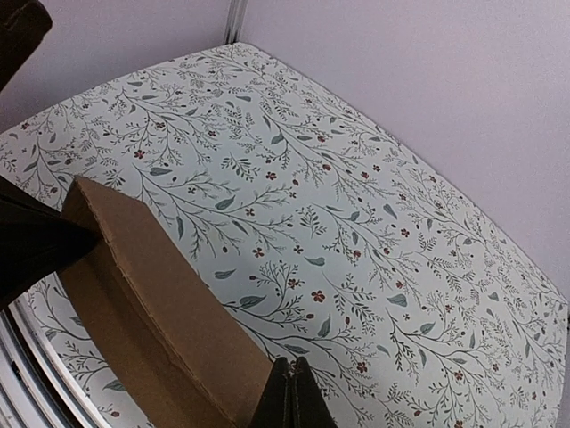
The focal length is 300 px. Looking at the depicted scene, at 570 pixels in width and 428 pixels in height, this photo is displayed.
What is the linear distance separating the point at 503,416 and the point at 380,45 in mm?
715

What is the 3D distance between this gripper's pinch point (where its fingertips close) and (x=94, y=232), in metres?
0.125

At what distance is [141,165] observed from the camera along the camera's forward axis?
16.12 inches

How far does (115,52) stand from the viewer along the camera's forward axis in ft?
1.691

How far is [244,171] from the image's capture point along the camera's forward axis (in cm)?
45.6

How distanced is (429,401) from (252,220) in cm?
34.3

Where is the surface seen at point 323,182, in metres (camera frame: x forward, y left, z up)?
(0.489, -0.061, 0.048)

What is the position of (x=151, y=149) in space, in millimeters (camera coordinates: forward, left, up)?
(433, 208, 97)

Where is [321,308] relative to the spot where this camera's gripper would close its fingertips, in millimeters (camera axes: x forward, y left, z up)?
(264, -41, -65)

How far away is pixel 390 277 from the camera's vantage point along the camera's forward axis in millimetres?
412

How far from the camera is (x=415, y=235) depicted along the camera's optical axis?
0.476 m

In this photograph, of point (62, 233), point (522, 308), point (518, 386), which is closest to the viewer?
point (62, 233)

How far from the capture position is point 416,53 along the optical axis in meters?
0.509

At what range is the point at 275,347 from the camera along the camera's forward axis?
315 millimetres

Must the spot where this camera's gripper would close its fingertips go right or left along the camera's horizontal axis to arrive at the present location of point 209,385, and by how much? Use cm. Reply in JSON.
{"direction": "left", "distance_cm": 2.7}

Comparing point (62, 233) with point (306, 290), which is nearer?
point (62, 233)

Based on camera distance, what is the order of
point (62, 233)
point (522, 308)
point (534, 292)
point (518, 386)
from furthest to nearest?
1. point (534, 292)
2. point (522, 308)
3. point (518, 386)
4. point (62, 233)

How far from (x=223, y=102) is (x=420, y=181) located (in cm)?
42.0

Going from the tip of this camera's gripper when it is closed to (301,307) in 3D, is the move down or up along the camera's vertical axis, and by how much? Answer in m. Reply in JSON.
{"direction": "down", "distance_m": 0.061}

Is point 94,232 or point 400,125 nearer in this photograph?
point 94,232

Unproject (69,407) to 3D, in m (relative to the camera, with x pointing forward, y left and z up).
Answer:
(0.210, 0.221, -0.200)

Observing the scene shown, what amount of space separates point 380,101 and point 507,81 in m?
0.280

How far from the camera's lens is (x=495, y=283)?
467mm

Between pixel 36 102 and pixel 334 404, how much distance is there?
705 millimetres

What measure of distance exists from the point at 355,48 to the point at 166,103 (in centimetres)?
41.0

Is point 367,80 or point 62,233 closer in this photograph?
point 62,233

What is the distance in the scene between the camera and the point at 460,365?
13.87 inches
